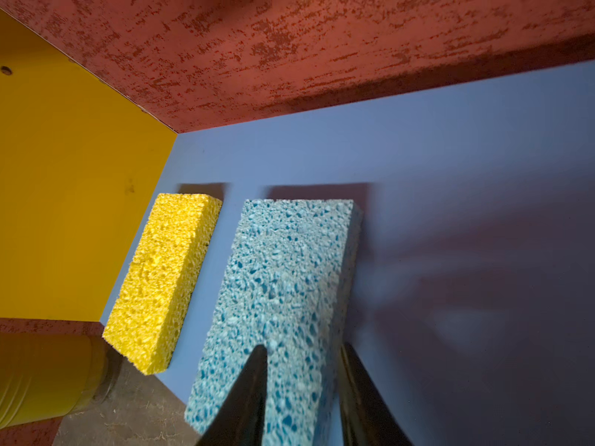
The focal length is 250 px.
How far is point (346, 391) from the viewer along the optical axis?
80 mm

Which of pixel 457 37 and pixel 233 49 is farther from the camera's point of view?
pixel 233 49

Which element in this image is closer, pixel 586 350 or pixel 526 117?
pixel 586 350

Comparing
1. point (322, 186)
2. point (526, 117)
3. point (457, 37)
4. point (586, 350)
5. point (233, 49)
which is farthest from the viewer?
point (233, 49)

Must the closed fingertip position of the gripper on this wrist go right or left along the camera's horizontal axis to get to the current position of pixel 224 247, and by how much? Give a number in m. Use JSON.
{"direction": "left", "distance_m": 0.054}

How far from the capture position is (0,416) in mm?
331

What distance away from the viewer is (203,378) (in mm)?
138

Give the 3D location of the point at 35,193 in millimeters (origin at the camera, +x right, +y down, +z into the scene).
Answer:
(-213, -23, 204)

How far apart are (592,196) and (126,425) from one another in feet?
1.833

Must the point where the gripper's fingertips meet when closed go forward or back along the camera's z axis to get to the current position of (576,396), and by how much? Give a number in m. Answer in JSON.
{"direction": "back", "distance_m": 0.017}

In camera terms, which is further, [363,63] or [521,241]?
[363,63]

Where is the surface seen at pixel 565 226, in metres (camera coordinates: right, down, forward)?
(0.098, 0.001, 0.092)

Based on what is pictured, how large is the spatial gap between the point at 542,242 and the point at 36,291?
1.098ft

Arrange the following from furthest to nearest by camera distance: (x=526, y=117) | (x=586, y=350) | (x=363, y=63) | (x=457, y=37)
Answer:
(x=363, y=63)
(x=457, y=37)
(x=526, y=117)
(x=586, y=350)

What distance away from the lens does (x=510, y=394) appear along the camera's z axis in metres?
0.086

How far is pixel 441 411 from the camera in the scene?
9.4 centimetres

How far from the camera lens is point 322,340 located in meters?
0.110

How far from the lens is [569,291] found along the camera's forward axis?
8.6 centimetres

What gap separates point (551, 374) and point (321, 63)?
1.117 feet

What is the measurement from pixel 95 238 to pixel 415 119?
0.286 meters

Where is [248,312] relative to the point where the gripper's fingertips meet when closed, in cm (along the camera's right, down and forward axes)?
(-2.5, -0.3, 4.0)

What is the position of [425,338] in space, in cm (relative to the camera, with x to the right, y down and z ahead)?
(5.3, 4.4, 10.4)

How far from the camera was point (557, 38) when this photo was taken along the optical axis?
22.3 cm

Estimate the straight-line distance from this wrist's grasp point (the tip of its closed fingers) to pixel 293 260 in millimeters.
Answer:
46

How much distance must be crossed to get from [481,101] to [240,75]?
13.94 inches

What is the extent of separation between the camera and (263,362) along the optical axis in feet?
0.283

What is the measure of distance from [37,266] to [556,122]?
13.72 inches
